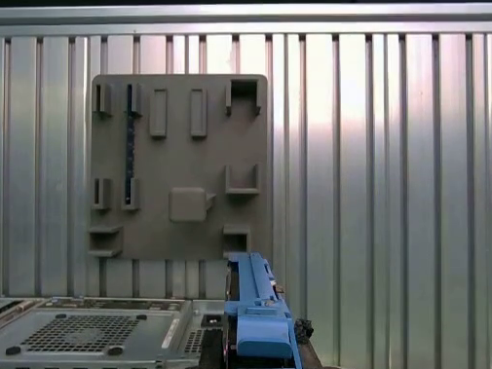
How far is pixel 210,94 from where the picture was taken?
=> about 44.7 cm
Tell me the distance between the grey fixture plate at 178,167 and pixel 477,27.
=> about 39.2 cm
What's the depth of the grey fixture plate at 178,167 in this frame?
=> about 44.6 cm
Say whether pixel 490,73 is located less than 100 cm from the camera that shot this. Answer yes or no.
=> yes
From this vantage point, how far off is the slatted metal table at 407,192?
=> about 46.1 cm
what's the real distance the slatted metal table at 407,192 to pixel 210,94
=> about 26.0 cm
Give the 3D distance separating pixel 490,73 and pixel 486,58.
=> about 1.8 cm
